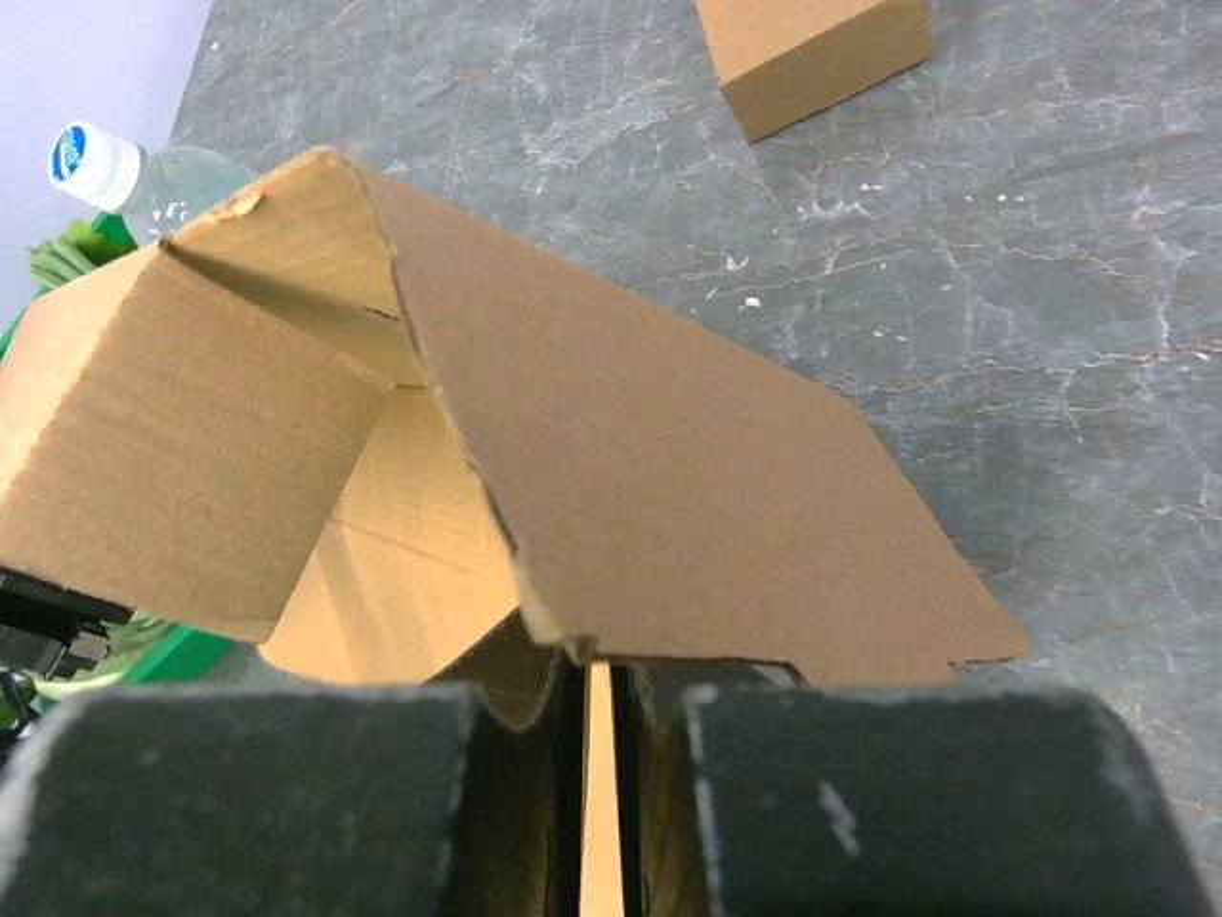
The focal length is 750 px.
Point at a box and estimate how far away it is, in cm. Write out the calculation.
Location: (791, 58)
Edges: (715, 70), (904, 70)
Span in pixels = 904 - 715 = 189 px
Physical span ≈ 9.2 cm
Depth = focal length × physical span / span in pixels = 750 × 9.2 / 189 = 36.5 cm
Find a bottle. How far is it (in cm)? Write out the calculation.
Location: (159, 191)
Edges: (135, 237), (155, 153)
Span in pixels = √((155 - 135)² + (237 - 153)²) = 86 px
Physical span ≈ 3.8 cm
Depth = focal length × physical span / span in pixels = 750 × 3.8 / 86 = 33.1 cm
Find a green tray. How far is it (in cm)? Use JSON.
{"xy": [188, 650], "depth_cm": 46.6}
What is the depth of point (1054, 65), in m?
0.33
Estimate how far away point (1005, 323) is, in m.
0.32
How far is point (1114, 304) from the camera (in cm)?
29.8
